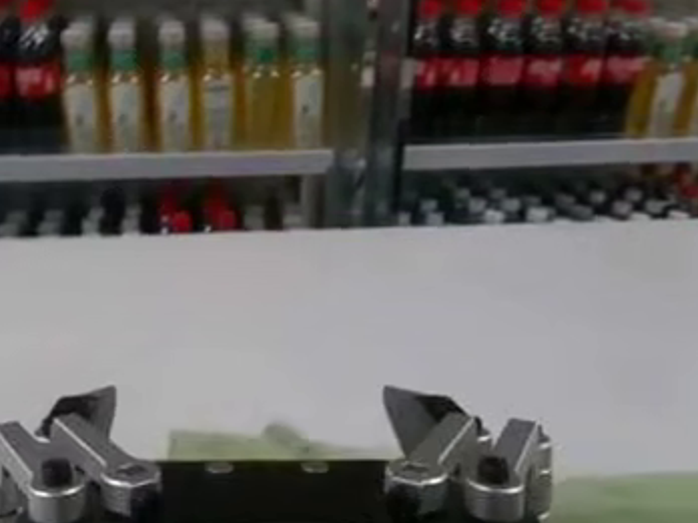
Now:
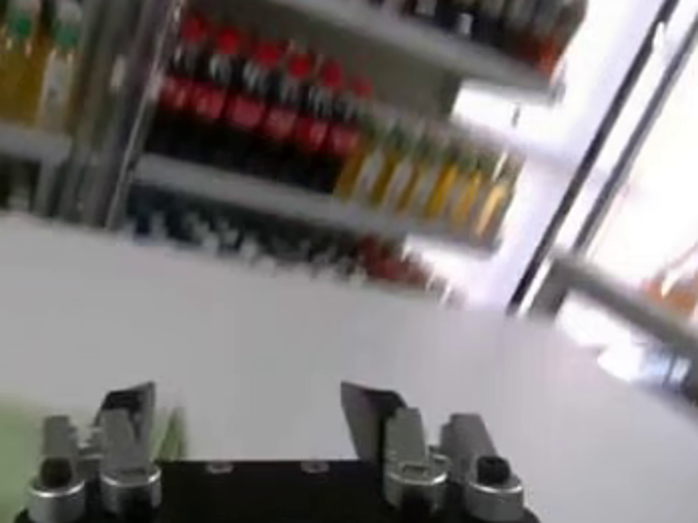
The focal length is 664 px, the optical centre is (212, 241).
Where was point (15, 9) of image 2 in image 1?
[253, 41]
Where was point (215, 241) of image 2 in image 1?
[498, 216]
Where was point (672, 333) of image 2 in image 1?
out of view
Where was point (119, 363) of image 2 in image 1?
[478, 349]
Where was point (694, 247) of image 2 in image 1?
out of view
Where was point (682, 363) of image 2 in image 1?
out of view
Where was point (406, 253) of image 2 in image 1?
out of view
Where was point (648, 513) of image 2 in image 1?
out of view
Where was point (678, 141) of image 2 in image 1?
out of view
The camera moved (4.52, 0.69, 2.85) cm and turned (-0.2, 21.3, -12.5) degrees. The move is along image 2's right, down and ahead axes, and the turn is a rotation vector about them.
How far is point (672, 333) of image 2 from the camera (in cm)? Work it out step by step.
Same point in image 1: out of view, so can't triangulate
Depth ≈ 109.5 cm
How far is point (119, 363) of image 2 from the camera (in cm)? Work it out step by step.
Same point in image 1: (478, 349)
Lens distortion: small
Corrected for the turn = (478, 349) rotated by (0.2, -21.3, 12.5) degrees = (193, 365)
Disparity in x = 193 - 119 = 74 px
Pixels from centre = 193 - 212 = -19 px
Depth = (focal length * move right - pixels from centre * move ahead) / disparity = (664 * 4.52 - (-19) * 2.85) / 74 = (3001.28 - (-54.15)) / 74 = 3055.43 / 74 = 41.3 cm
